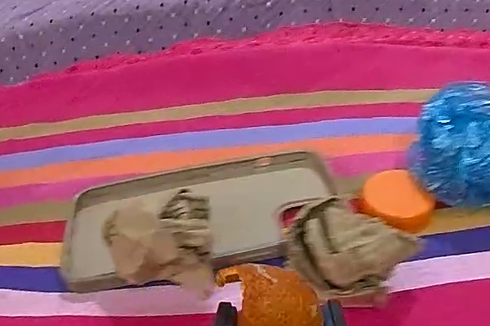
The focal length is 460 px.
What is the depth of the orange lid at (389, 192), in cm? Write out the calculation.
Physical span ≈ 4.1 cm
Opposite edges: (365, 180), (433, 216)
Apparent span = √((433 - 365)² + (216 - 180)²) = 77 px
Distance = focal length · physical span / apparent span = 460 · 4.1 / 77 = 24.5 cm
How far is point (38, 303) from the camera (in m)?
0.197
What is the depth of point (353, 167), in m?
0.263
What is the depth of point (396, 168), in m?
0.262
